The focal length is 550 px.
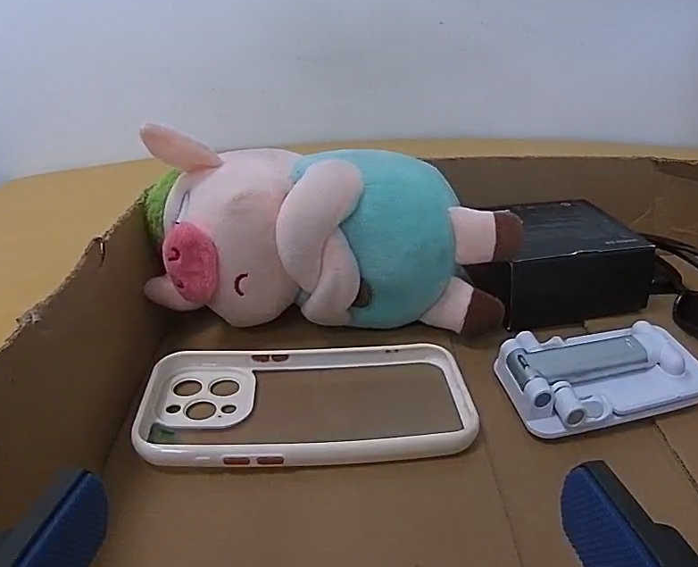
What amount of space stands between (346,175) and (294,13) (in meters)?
0.618

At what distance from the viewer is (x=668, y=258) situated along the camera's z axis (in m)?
0.393

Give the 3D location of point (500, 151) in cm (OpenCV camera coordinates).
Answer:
(22.2, -19.5, 76.7)

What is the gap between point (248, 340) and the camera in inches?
11.92

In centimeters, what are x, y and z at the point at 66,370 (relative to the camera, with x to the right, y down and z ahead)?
(-11.2, 3.4, 19.4)

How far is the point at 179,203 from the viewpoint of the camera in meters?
0.279

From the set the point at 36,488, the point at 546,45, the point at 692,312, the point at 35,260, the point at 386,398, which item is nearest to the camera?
the point at 36,488

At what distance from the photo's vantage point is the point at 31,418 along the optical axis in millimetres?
165

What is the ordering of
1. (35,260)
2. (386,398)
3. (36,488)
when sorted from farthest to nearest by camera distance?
(35,260), (386,398), (36,488)

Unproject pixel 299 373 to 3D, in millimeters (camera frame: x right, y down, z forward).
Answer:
(-25, 45, 271)

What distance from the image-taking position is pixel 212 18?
2.473 ft

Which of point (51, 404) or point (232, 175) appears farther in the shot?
point (232, 175)

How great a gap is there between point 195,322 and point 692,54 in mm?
1010

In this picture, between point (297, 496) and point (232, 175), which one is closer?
point (297, 496)

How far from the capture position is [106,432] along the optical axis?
0.220 metres

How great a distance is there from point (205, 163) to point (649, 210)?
337 mm

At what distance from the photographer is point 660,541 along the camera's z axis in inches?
2.87

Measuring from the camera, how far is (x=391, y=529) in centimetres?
18.4

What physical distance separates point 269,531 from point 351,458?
0.047 m

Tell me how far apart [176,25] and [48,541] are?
837 mm

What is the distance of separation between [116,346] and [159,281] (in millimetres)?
52

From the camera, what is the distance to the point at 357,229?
0.270 m
